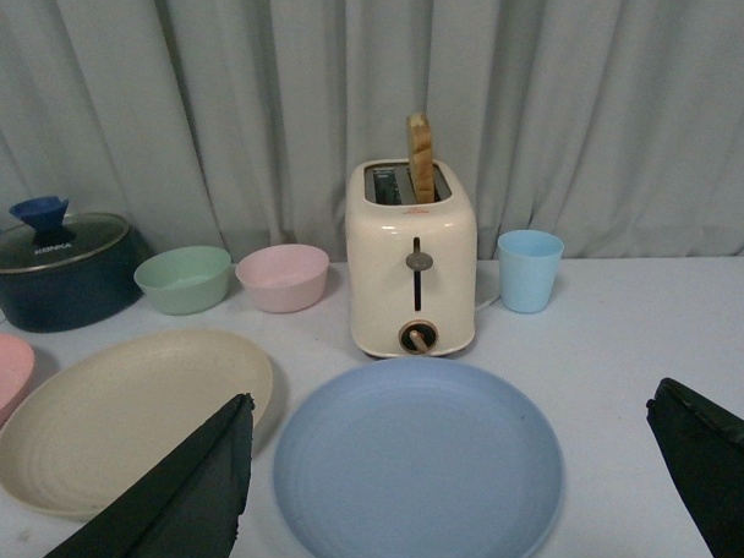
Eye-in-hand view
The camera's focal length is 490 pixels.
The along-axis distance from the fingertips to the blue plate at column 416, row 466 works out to 196 mm.
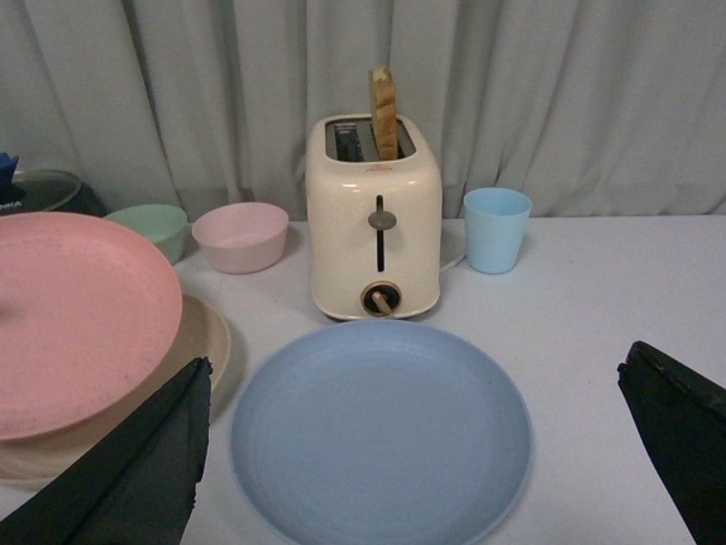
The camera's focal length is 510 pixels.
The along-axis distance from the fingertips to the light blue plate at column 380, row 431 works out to 197 mm.
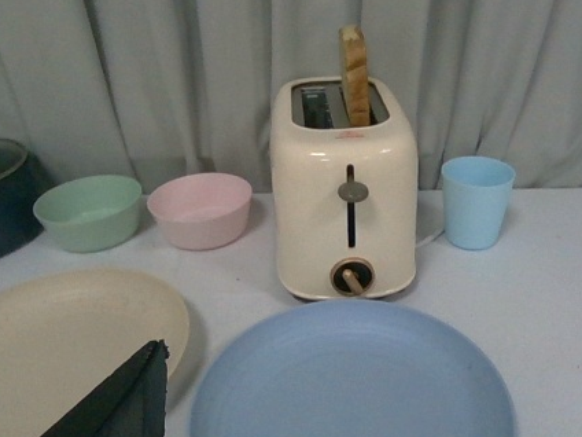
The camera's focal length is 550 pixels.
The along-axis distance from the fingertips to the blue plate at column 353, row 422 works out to 195 mm.
